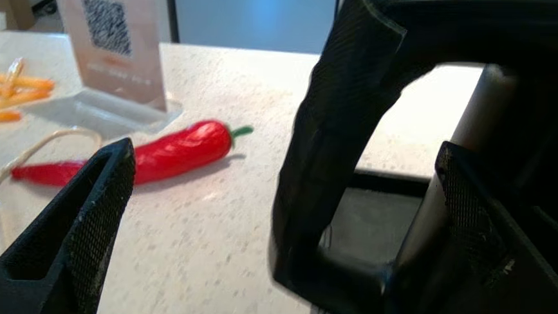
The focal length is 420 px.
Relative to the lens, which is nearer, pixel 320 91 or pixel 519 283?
pixel 519 283

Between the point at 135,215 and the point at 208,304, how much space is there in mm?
88

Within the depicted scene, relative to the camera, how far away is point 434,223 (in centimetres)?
14.7

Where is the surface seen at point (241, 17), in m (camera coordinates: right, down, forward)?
(-0.156, -0.561, 1.691)

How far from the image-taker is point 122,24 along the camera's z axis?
13.09 inches

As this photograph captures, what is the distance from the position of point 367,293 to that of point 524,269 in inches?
3.63

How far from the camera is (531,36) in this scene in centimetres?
9.6

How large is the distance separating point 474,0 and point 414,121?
0.969ft

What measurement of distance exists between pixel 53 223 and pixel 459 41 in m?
0.101

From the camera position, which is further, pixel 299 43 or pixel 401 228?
pixel 299 43

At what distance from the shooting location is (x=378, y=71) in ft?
0.349

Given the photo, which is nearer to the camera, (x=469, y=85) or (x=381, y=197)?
(x=381, y=197)

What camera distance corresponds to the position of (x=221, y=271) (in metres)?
0.250

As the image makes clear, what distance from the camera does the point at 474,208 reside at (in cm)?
10.5

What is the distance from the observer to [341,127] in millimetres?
118

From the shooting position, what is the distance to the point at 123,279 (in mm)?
240

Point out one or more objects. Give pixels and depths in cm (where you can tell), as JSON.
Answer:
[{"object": "loop handle", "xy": [329, 150], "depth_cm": 12.3}, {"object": "clear sign stand", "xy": [110, 35]}]

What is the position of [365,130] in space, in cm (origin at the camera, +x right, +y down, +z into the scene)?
(2.4, -0.7, 11.9)
